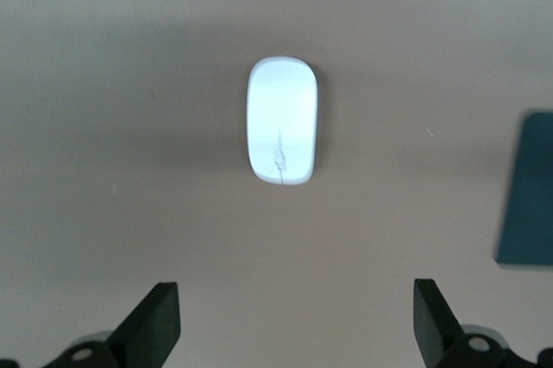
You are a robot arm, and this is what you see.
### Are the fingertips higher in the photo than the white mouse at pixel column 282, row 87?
no

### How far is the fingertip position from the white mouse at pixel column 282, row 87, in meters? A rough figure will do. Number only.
0.20

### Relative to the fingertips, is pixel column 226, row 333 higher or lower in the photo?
lower

